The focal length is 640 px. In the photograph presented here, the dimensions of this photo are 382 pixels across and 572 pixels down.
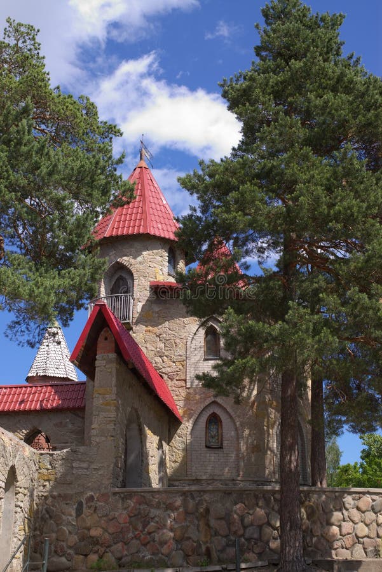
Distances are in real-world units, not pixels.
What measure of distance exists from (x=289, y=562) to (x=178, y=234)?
675 centimetres

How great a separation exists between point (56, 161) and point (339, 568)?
381 inches

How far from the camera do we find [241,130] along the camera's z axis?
1425 centimetres

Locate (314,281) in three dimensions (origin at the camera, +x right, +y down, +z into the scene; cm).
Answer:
(241, -9, 1239)

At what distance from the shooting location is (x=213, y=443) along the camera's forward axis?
62.6 feet

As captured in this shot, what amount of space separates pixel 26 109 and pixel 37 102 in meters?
0.97

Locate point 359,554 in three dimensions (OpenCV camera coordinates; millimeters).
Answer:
(3479, 5547, 13141)

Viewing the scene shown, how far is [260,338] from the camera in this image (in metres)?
11.4

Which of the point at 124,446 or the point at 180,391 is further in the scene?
the point at 180,391

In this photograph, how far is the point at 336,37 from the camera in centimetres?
1432

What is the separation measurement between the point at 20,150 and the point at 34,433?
7.86m

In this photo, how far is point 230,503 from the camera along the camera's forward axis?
1277 centimetres

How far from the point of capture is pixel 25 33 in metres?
14.0

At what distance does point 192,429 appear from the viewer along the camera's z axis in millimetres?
19156

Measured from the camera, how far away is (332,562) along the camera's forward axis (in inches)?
490

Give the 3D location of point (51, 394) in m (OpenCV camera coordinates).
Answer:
(-3.63, 2.85, 16.61)

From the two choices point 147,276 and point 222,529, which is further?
point 147,276

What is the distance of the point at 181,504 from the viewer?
41.2 feet

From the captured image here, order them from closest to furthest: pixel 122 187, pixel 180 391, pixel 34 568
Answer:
pixel 34 568, pixel 122 187, pixel 180 391

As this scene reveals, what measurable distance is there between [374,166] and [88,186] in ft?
20.7

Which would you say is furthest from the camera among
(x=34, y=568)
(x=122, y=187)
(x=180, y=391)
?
(x=180, y=391)

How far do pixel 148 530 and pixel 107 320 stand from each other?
4.21 m

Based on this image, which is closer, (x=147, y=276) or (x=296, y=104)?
(x=296, y=104)
